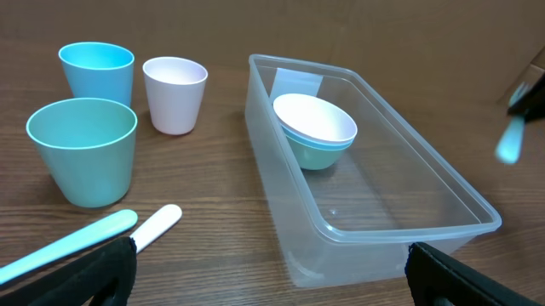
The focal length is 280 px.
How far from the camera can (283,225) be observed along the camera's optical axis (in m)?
0.26

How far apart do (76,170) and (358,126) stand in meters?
0.36

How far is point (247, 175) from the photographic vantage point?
351mm

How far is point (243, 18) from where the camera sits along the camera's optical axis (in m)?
0.55

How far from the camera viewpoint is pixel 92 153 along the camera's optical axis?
0.691ft

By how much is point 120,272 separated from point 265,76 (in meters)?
0.37

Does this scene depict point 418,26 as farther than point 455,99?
No

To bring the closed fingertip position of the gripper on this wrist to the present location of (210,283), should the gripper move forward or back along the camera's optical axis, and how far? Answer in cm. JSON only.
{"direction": "forward", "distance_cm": 14.0}

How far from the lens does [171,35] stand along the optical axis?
0.54 m

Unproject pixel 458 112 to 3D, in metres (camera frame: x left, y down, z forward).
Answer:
(-0.505, -0.113, 0.749)

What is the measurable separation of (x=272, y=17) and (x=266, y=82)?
0.704 ft

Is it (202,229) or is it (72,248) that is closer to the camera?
(72,248)

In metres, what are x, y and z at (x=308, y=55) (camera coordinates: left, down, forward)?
(-0.081, -0.228, 0.639)

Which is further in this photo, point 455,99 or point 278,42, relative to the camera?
point 455,99

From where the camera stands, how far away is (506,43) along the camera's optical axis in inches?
29.59

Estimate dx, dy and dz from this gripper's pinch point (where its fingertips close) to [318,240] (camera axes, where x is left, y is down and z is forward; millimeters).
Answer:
(-32, 25, 92)

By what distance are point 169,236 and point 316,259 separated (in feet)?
0.46

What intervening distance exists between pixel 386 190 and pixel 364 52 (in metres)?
0.43

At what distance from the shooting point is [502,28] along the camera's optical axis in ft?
2.35

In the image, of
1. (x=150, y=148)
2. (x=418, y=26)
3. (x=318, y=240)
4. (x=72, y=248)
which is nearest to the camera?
(x=318, y=240)

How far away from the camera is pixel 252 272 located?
253 millimetres

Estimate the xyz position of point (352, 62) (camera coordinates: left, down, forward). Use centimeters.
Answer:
(-19.3, -22.5, 67.7)

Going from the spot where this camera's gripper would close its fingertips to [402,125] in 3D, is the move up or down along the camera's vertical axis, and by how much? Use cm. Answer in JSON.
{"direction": "up", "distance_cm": 7.0}

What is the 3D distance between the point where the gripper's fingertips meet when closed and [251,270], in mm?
176

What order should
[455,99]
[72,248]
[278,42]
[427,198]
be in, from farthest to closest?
[455,99] > [278,42] > [427,198] > [72,248]

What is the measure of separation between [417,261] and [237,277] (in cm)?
19.2

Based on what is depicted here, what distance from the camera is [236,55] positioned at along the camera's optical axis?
59.9cm
